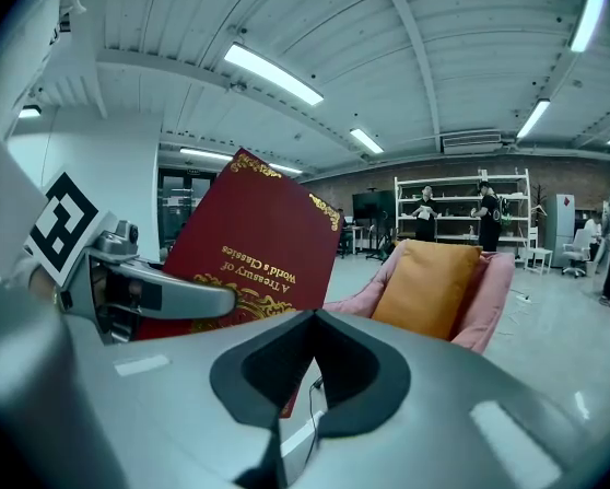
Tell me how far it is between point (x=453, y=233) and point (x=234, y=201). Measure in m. around 4.30 m
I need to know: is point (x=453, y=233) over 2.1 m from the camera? yes
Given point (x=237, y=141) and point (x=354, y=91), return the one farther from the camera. point (x=237, y=141)
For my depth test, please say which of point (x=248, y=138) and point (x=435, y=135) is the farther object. point (x=248, y=138)
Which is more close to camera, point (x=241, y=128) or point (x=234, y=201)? point (x=234, y=201)
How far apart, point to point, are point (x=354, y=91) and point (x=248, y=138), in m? around 2.52 m
